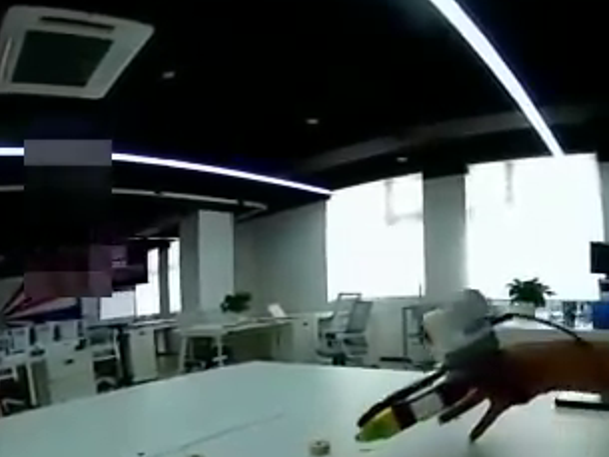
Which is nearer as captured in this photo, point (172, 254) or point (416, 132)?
point (416, 132)

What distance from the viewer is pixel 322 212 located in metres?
6.412

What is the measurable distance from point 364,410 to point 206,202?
6506mm

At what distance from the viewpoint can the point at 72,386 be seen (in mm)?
2730

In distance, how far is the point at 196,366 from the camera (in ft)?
13.914

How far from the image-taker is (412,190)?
5.507 meters

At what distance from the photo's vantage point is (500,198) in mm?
4548

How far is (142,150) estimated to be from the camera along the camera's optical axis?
4.303 metres

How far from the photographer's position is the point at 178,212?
23.485 feet

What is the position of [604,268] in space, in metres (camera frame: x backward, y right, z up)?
(-3.398, 2.908, -0.237)

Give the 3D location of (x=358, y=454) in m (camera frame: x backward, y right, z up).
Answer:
(-0.467, 0.059, -0.278)

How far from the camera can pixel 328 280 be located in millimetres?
6145

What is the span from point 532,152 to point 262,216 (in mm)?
4452

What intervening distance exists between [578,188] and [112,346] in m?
5.286

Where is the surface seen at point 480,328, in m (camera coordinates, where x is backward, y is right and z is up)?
(-0.407, 0.185, -0.102)

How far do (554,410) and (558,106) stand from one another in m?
3.754

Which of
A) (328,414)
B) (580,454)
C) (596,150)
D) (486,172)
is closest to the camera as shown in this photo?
(580,454)

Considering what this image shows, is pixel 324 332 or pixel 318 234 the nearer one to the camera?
pixel 324 332

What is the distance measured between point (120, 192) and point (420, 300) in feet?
14.326

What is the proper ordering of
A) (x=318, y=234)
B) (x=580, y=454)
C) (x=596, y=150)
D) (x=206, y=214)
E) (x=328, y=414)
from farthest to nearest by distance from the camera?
(x=206, y=214)
(x=318, y=234)
(x=596, y=150)
(x=328, y=414)
(x=580, y=454)

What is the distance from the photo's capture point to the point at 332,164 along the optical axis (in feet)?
17.436

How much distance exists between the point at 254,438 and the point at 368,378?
1.469ft

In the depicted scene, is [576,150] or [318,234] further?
[318,234]
